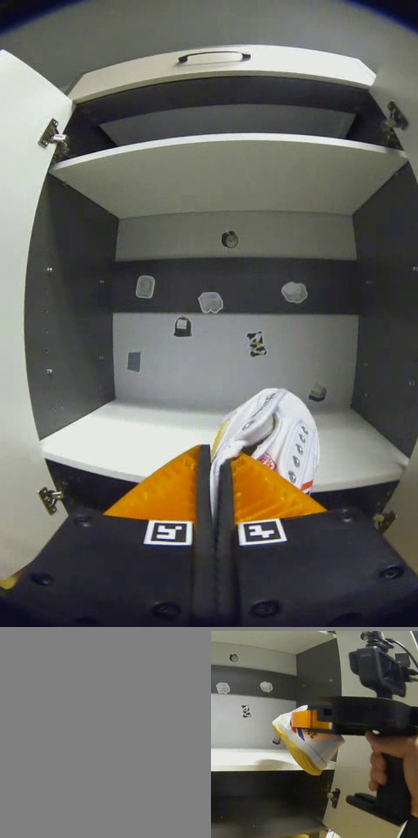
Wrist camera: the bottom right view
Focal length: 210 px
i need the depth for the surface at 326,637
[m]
0.614 m
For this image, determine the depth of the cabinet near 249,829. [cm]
44.4 cm
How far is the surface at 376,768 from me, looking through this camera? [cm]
23.8 cm
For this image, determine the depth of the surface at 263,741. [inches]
28.8 in
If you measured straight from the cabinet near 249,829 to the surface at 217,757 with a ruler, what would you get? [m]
0.225 m
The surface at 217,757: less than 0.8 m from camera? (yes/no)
yes
